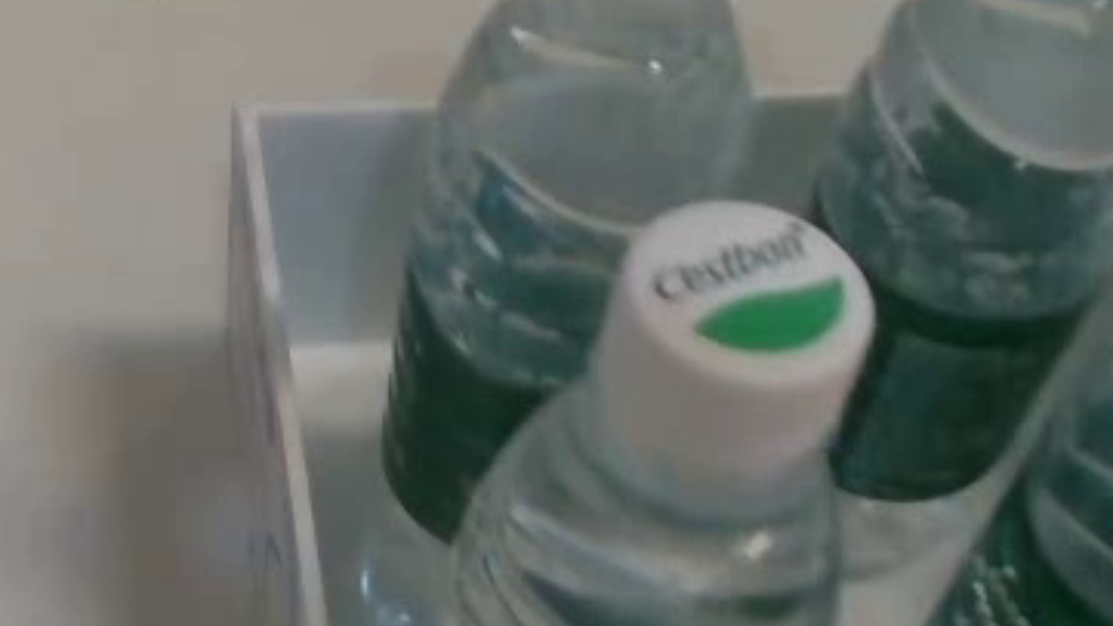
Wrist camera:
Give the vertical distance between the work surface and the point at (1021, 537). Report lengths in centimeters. 9.0 cm
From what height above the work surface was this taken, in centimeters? 34.4 cm
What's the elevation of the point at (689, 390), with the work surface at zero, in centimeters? 17.9 cm
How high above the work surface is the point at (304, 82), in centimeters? 0.0 cm
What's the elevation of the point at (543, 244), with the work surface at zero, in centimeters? 12.2 cm
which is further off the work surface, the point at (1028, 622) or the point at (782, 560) the point at (782, 560)
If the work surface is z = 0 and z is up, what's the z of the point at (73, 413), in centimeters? 0.0 cm
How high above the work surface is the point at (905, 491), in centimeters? 4.0 cm
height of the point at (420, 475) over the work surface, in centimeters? 4.9 cm
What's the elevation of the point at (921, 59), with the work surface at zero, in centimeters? 13.5 cm
